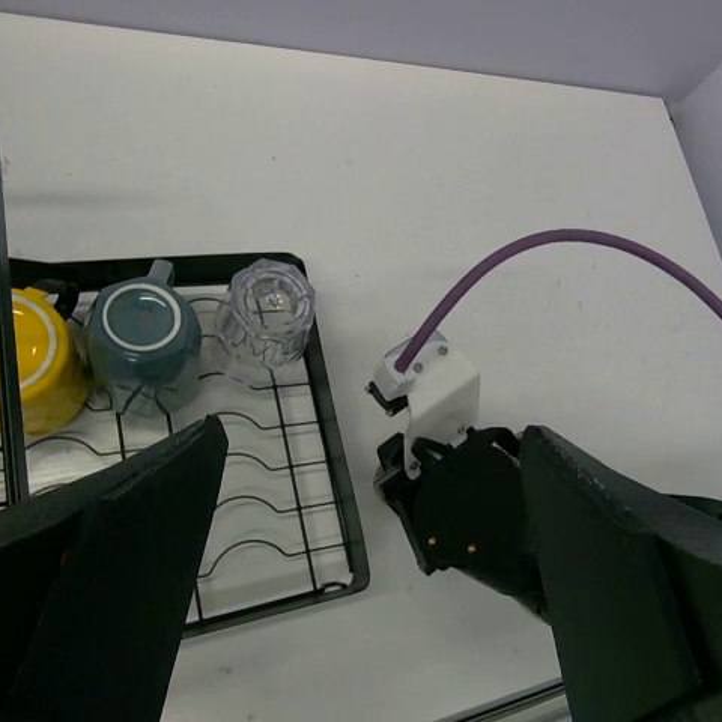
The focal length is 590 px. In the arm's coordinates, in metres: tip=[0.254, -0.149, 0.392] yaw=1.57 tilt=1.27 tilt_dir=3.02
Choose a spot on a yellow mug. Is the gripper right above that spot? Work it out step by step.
Yellow mug: at (54, 379)
Going straight down, the gripper lands at: (216, 537)
Error right in the image ≈ -0.122 m
Error up in the image ≈ 0.085 m
Image right, in the arm's axes = (cos(yaw), sin(yaw)) = (cos(1.57), sin(1.57)) = (0.001, 1.000)
Image up, in the arm's axes = (-sin(yaw), cos(yaw)) = (-1.000, 0.001)
Move = error right × image right + error up × image up = -0.122 × (0.001, 1.000) + 0.085 × (-1.000, 0.001) = (-0.085, -0.122) m
New position = tip + move = (0.254, -0.149) + (-0.085, -0.122) = (0.169, -0.271) m
Length of the move = √((-0.085)² + (-0.122)²) = 0.149 m
Lined up (within 0.02 m)? 0.149 ≥ 0.02, so no
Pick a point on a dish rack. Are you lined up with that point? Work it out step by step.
Dish rack: at (285, 542)
Going straight down, the gripper lands at: (216, 537)
Error right in the image ≈ 0.056 m
Error up in the image ≈ -0.002 m
Image right, in the arm's axes = (cos(yaw), sin(yaw)) = (cos(1.57), sin(1.57)) = (0.001, 1.000)
Image up, in the arm's axes = (-sin(yaw), cos(yaw)) = (-1.000, 0.001)
Move = error right × image right + error up × image up = 0.056 × (0.001, 1.000) + (-0.002) × (-1.000, 0.001) = (0.002, 0.056) m
New position = tip + move = (0.254, -0.149) + (0.002, 0.056) = (0.256, -0.093) m
Length of the move = √(0.002² + 0.056²) = 0.056 m
Lined up (within 0.02 m)? 0.056 ≥ 0.02, so no
